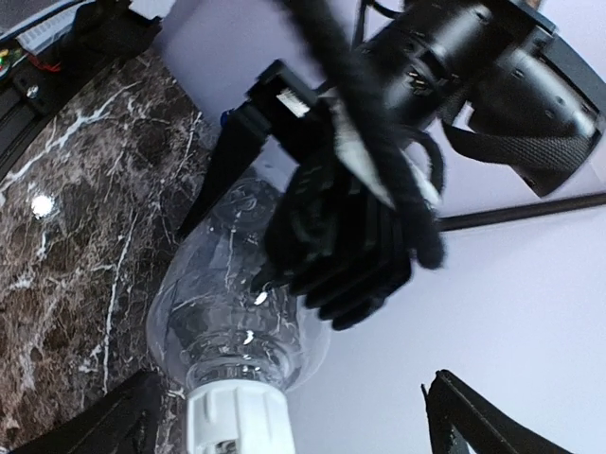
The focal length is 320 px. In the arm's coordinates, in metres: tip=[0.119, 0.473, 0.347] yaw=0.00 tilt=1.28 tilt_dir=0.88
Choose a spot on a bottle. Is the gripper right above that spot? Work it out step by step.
Bottle: pixel (239, 347)
Where the gripper would land: (2, 331)
Gap right in the picture ≈ -0.016 m (as if seen from straight overhead; perspective puts the point's pixel right of the landing spot)
Gap up in the picture ≈ 0.014 m (as if seen from straight overhead; perspective puts the point's pixel below the landing spot)
Picture right, in the arm's axes = (cos(yaw), sin(yaw)) = (cos(0.00), sin(0.00)) = (1.000, 0.000)
Picture up, in the arm's axes = (-sin(yaw), cos(yaw)) = (0.000, 1.000)
Move = gap right * picture right + gap up * picture up = -0.016 * (1.000, 0.000) + 0.014 * (0.000, 1.000) = (-0.016, 0.014) m
Target = tip + move = (0.119, 0.473) + (-0.016, 0.014) = (0.103, 0.487) m
Distance to move = sqrt((-0.016)^2 + 0.014^2) = 0.021 m
Lined up (within 0.02 m)? 0.021 >= 0.02, so no
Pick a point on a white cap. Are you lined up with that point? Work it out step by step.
White cap: pixel (237, 416)
Where the gripper would land: (2, 331)
Gap right in the picture ≈ -0.026 m (as if seen from straight overhead; perspective puts the point's pixel right of the landing spot)
Gap up in the picture ≈ -0.004 m
Picture right, in the arm's axes = (cos(yaw), sin(yaw)) = (cos(0.00), sin(0.00)) = (1.000, 0.000)
Picture up, in the arm's axes = (-sin(yaw), cos(yaw)) = (0.000, 1.000)
Move = gap right * picture right + gap up * picture up = -0.026 * (1.000, 0.000) + (-0.004) * (0.000, 1.000) = (-0.026, -0.004) m
Target = tip + move = (0.119, 0.473) + (-0.026, -0.004) = (0.093, 0.469) m
Distance to move = sqrt((-0.026)^2 + (-0.004)^2) = 0.026 m
Lined up (within 0.02 m)? 0.026 >= 0.02, so no
